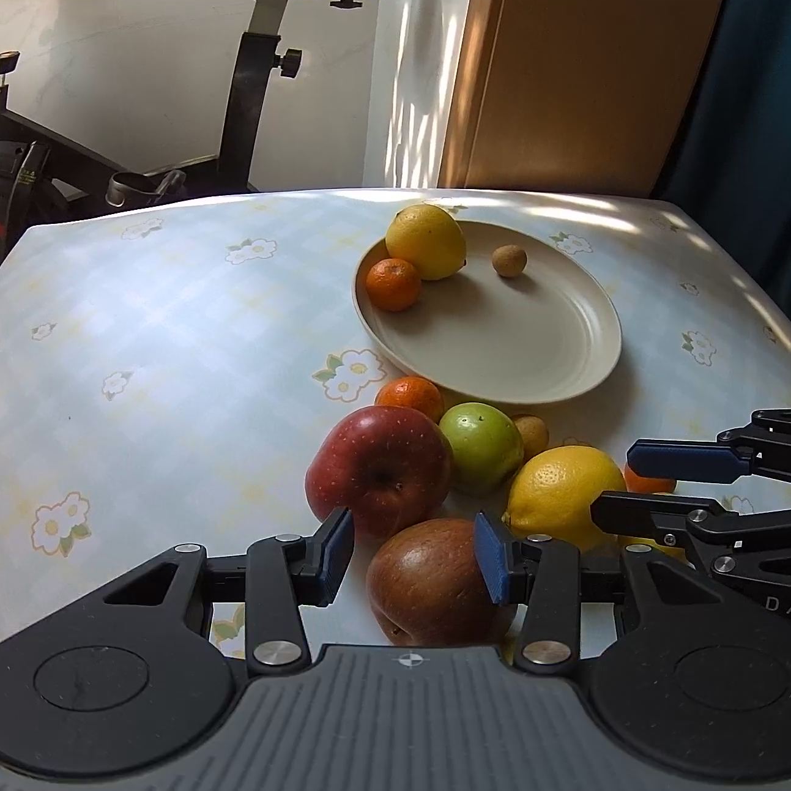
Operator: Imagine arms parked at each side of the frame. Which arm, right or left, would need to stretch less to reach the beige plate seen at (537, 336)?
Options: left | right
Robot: right
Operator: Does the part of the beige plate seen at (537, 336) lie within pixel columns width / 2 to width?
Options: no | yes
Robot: yes
